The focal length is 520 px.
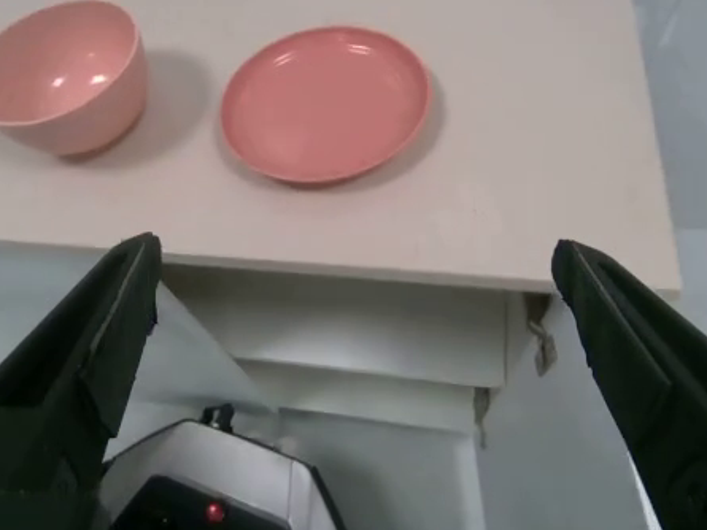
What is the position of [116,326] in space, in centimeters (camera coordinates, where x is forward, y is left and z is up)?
(9.2, 4.3, -1.1)

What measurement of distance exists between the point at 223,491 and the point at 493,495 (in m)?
0.486

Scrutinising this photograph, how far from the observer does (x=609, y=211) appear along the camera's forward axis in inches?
14.45

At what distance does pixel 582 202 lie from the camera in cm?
37.1

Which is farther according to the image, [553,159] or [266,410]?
[266,410]

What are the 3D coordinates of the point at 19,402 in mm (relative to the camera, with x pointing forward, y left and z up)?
(73, 49, -20)

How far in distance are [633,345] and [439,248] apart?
0.902ft

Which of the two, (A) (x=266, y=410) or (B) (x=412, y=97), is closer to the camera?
(B) (x=412, y=97)

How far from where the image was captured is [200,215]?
0.392 metres

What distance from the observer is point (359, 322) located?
28.94 inches

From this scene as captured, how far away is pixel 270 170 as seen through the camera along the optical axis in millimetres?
402

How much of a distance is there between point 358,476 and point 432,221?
2.527 ft

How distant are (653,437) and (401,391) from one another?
0.959 m

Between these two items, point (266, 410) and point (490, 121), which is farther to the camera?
point (266, 410)

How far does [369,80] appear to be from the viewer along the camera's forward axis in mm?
440

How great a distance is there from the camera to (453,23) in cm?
46.5

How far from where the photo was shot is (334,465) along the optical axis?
101.7 centimetres

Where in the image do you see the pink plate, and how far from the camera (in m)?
[324,103], 0.433 m
